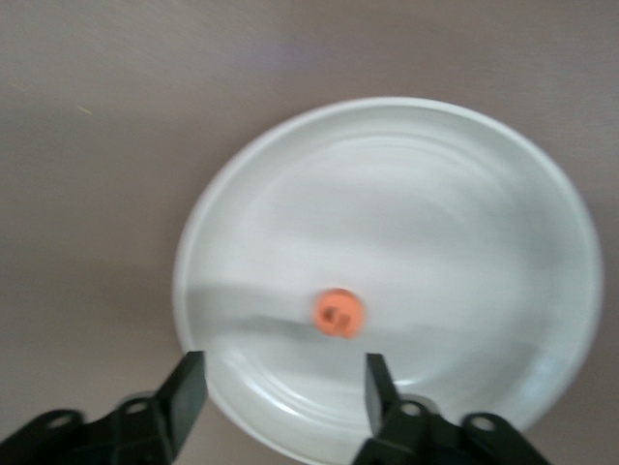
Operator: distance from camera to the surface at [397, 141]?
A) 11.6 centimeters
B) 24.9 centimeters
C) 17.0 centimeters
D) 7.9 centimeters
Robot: C
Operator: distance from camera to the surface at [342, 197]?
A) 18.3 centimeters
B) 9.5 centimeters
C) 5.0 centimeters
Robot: A
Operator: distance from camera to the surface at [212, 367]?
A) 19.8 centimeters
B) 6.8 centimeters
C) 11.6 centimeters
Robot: A
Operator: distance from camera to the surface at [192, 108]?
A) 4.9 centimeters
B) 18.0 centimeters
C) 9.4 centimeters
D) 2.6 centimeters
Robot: B
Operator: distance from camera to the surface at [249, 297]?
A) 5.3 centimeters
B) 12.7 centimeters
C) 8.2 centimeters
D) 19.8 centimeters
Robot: D
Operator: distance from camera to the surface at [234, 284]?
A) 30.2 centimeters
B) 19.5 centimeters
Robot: B
